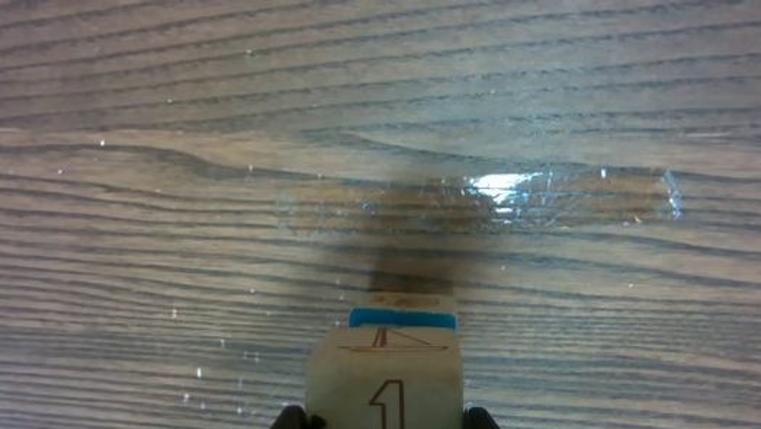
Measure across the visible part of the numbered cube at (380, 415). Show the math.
Physical size: about 2.6 cm
Opposite edges: (321, 415), (461, 415)
Size in pixels = 461 - 321 = 140 px
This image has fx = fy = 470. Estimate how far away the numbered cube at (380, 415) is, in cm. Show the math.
Distance from the camera = focal length * physical size / size in pixels = 470 * 2.6 / 140 = 8.7 cm
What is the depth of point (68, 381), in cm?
17.2
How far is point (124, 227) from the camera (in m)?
0.17
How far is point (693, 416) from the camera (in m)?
0.15
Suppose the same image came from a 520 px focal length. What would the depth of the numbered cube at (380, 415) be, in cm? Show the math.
Distance from the camera = focal length * physical size / size in pixels = 520 * 2.6 / 140 = 9.7 cm
